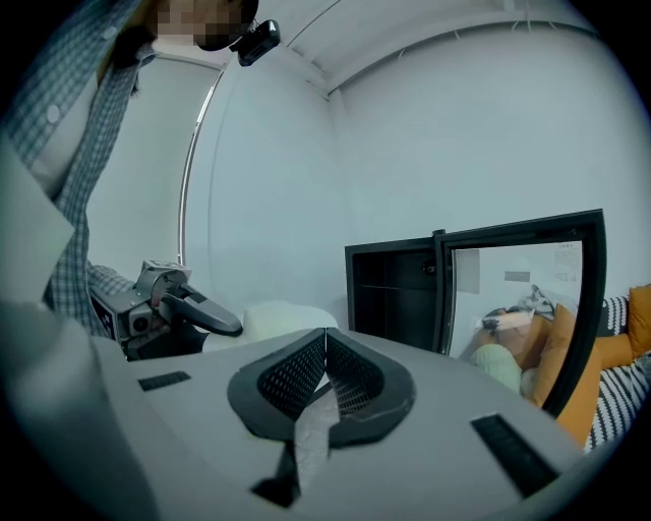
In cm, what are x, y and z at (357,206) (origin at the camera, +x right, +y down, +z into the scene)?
(24.3, -36.8, 112.2)

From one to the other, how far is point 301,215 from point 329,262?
35.9cm

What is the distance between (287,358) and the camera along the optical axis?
6.8 cm

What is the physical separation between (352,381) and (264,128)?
115.3 centimetres

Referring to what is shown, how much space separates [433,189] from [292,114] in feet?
3.62

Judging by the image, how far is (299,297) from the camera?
2.852 ft

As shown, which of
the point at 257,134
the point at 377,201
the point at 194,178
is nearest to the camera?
the point at 194,178

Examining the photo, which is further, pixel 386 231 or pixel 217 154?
pixel 386 231

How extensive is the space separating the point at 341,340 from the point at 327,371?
3.8 centimetres

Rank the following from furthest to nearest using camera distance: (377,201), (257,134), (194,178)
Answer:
(377,201), (257,134), (194,178)

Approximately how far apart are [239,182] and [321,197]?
21.36 inches

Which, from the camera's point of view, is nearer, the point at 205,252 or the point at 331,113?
the point at 205,252

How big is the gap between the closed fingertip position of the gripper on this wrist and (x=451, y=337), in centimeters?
45.8

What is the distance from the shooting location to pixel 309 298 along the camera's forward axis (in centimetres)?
91.6

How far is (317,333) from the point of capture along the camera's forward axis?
97 mm

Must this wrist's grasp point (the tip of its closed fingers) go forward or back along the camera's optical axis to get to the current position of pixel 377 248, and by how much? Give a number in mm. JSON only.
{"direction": "forward", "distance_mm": 406}

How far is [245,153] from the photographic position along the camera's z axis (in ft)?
2.24

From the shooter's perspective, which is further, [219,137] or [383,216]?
[383,216]

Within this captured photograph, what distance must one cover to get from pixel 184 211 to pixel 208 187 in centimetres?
15.0

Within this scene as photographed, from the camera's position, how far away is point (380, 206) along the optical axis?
99.6 cm

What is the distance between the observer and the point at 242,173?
67.7 cm

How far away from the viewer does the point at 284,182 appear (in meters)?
0.84

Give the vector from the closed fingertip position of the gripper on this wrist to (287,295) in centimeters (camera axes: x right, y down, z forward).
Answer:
(-20.3, 17.3, 71.0)

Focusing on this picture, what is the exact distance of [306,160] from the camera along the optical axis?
3.142ft

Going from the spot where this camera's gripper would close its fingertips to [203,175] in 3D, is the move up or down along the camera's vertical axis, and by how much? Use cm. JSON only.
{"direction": "up", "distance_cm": 41.6}

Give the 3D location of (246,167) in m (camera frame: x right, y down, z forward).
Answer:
(-0.412, -0.456, 0.690)

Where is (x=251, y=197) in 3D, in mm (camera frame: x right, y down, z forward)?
(-374, -288, 711)
